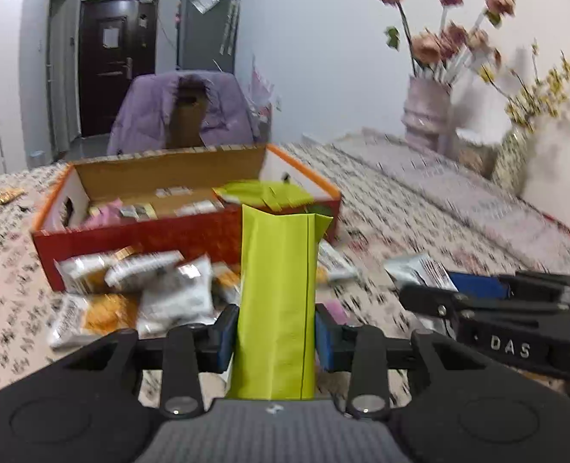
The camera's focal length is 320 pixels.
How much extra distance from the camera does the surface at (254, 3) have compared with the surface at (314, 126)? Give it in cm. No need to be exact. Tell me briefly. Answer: Looks like 54 cm.
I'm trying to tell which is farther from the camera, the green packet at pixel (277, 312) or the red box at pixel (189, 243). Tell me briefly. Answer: My answer is the red box.
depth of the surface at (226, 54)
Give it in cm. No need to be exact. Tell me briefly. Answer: 280 cm from the camera.
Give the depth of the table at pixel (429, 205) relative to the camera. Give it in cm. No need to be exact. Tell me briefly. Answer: Its depth is about 56 cm.
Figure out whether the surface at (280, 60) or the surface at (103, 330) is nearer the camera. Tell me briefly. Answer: That would be the surface at (103, 330).
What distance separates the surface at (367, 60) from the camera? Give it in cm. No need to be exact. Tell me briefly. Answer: The camera is 116 cm from the surface at (367, 60).
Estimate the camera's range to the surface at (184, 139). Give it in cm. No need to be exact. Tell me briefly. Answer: 124 cm from the camera.
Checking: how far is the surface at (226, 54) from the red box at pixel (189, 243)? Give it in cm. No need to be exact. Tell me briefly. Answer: It's about 309 cm.
